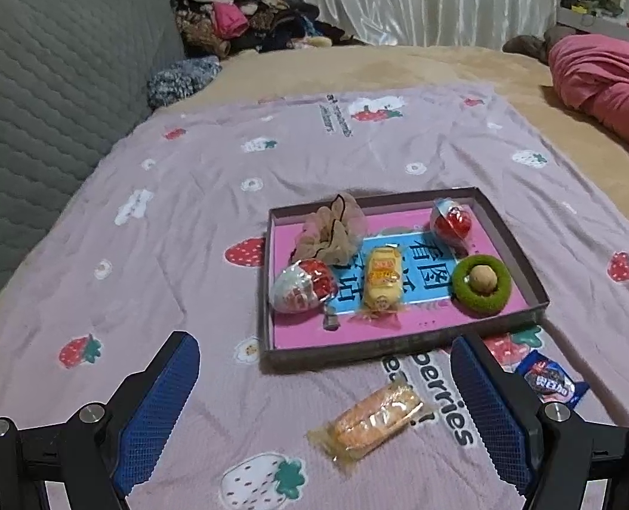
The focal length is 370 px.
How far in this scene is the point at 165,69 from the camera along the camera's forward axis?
3.995ft

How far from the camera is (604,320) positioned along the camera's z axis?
0.327m

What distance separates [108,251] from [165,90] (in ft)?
2.730

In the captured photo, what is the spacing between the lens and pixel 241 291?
0.439 metres

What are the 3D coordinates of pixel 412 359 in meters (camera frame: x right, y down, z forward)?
(0.097, 0.106, 0.353)

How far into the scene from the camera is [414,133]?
27.07 inches

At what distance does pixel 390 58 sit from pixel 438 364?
4.111ft

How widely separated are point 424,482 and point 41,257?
2.055 feet

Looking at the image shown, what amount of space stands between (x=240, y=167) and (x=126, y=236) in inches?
9.32

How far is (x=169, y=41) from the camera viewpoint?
128.0cm

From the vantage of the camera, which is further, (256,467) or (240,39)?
(240,39)

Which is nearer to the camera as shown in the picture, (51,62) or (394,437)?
(394,437)

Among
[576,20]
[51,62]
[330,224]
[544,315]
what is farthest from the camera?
[576,20]

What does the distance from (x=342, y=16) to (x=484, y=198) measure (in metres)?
2.207

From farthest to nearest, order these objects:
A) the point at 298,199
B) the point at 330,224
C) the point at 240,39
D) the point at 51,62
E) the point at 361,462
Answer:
the point at 240,39 → the point at 51,62 → the point at 298,199 → the point at 330,224 → the point at 361,462

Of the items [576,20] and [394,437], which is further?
[576,20]

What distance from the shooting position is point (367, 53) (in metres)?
1.316

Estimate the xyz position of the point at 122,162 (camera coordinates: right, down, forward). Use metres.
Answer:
(-0.419, -0.196, 0.706)

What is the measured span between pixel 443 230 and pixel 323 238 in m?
0.149

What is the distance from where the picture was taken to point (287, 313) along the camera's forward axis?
39.1 cm

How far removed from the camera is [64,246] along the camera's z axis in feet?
1.680

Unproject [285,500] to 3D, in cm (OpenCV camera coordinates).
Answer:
(-2.5, 20.0, 25.1)

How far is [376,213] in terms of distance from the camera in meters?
0.517
